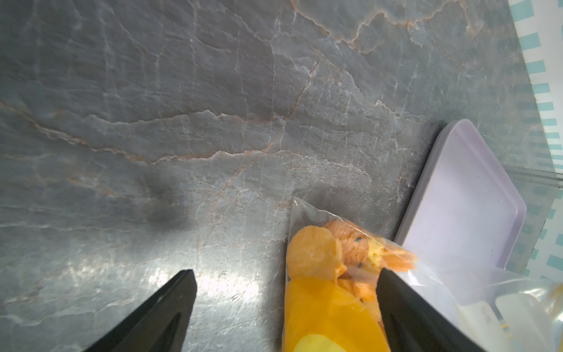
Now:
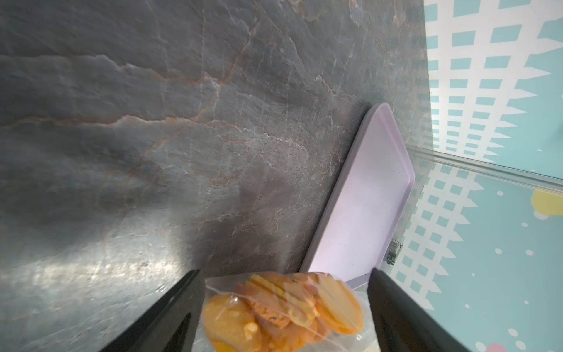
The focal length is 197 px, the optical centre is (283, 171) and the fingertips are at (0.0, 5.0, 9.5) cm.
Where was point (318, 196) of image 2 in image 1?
[385, 224]
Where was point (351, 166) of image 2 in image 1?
[424, 192]
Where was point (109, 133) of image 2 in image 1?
[207, 165]
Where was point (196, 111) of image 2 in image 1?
[266, 144]
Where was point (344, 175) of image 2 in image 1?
[416, 202]
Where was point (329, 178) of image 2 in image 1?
[397, 204]
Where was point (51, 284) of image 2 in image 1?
[164, 278]
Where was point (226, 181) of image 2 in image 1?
[289, 204]
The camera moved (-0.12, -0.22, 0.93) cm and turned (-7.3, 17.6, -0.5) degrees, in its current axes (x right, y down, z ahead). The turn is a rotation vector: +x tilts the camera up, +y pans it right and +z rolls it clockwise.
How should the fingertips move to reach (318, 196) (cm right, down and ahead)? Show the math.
In image 1: (385, 224)
Lens distortion: small
Corrected for the turn = (385, 224) rotated by (7.3, -17.6, 0.5) degrees = (315, 194)
Shift in x = 315 − 318 = -3 px, too small to triangulate
Estimated depth ≈ 22.1 cm
Right of the camera = (x − centre x) × depth / focal length = (318 − 283) × 22.1 / 197 = 3.9 cm
Down from the camera = (y − centre y) × depth / focal length = (196 − 171) × 22.1 / 197 = 2.8 cm
From the fingertips = (right, down, depth) − fingertips = (3.9, 2.8, 22.1) − (0.0, 5.0, 9.5) = (3.9, -2.2, 12.6) cm
If I closed now, would that point be between the fingertips? no
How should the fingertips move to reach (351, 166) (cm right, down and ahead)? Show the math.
In image 1: (424, 192)
Lens distortion: small
Corrected for the turn = (424, 192) rotated by (7.3, -17.6, 0.5) degrees = (346, 166)
Shift in x = 346 − 351 = -5 px, too small to triangulate
Estimated depth ≈ 22.5 cm
Right of the camera = (x − centre x) × depth / focal length = (351 − 283) × 22.5 / 197 = 7.8 cm
Down from the camera = (y − centre y) × depth / focal length = (166 − 171) × 22.5 / 197 = -0.6 cm
From the fingertips = (right, down, depth) − fingertips = (7.8, -0.6, 22.5) − (0.0, 5.0, 9.5) = (7.8, -5.6, 13.0) cm
If I closed now, would that point be between the fingertips? no
